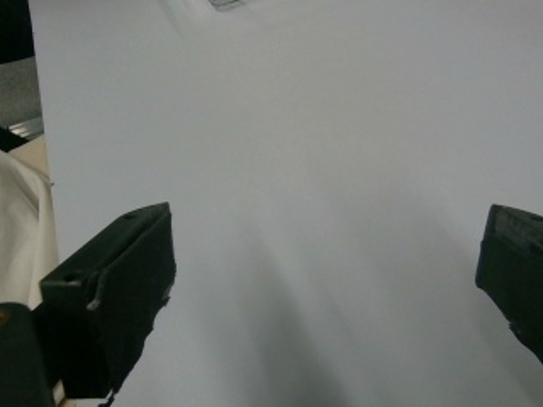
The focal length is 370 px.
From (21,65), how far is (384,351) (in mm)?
1681

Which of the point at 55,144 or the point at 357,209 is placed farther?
the point at 55,144

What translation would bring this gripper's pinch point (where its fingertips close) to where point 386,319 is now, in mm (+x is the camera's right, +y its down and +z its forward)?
(35, 43, 42)

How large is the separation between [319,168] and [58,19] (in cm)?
31.6

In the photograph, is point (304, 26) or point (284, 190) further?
point (304, 26)

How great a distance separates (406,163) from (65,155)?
0.694ft

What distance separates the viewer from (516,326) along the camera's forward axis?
80 mm

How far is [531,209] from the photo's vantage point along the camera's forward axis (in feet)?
0.57

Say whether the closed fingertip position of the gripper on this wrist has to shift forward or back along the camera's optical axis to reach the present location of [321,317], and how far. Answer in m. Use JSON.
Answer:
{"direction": "forward", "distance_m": 0.047}

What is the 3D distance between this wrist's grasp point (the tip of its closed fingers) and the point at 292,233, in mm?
73

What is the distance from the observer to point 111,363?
0.07 metres

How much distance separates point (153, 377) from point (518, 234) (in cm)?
14.5

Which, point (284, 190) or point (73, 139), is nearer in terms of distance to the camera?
point (284, 190)

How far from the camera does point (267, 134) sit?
0.742ft

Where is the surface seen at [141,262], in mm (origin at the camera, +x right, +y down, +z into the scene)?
(-27, 12, 78)

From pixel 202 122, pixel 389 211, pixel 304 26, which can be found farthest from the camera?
pixel 304 26

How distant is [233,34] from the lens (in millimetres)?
296

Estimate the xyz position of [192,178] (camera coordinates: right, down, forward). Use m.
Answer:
(-0.045, -0.014, 0.215)

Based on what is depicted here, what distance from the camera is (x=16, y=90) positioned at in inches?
51.88

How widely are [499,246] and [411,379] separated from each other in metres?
0.08

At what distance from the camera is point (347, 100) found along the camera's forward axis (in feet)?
0.77

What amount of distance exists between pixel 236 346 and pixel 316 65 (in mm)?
194

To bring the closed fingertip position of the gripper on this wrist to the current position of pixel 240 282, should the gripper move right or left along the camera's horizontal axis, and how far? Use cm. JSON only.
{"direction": "left", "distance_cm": 2.8}

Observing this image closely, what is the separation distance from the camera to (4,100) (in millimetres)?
1296

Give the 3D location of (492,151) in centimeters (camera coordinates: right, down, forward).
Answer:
(12.1, -2.8, 19.5)

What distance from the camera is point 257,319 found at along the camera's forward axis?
0.534 feet

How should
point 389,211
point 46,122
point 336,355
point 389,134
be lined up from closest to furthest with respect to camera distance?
point 336,355 < point 389,211 < point 389,134 < point 46,122
